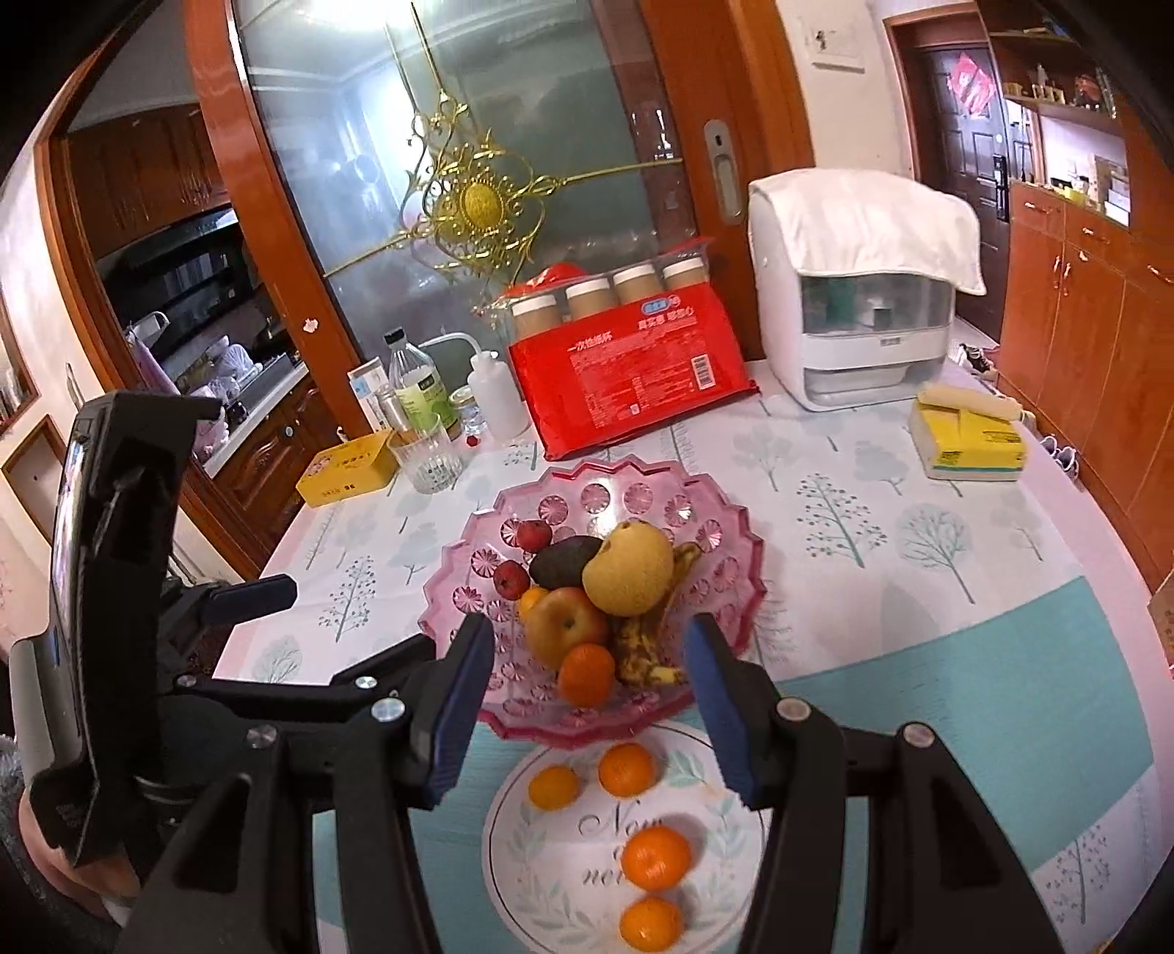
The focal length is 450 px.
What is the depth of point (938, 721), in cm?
22.9
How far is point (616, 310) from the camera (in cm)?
49.5
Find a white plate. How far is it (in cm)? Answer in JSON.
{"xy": [556, 886], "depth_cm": 22.5}
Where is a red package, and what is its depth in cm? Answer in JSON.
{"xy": [609, 376], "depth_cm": 51.8}
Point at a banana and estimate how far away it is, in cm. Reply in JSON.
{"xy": [637, 641], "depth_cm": 31.4}
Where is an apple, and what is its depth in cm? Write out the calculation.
Position in the image: (564, 621)
Edge pixels: (526, 646), (596, 608)
Span in the image = √((596 - 526)² + (646 - 608)²) = 80 px
True span ≈ 6.1 cm
Depth = focal length · true span / span in the image = 450 · 6.1 / 80 = 34.3 cm
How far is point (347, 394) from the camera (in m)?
0.734
